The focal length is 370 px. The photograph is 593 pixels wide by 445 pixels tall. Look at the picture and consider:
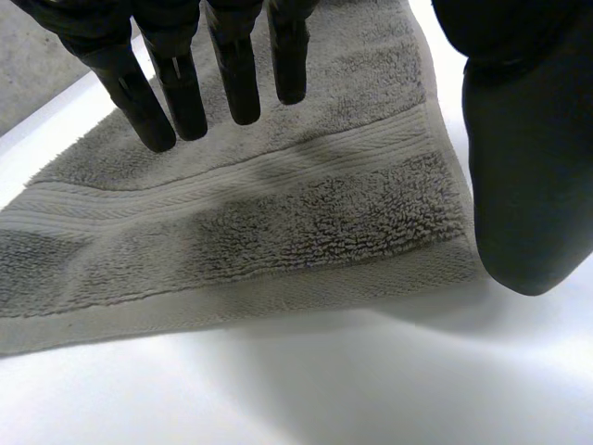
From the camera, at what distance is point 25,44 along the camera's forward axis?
2.100 feet

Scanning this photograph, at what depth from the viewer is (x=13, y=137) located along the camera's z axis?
59.1 cm

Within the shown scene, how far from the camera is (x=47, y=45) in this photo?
66.5 cm

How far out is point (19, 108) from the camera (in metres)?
0.647
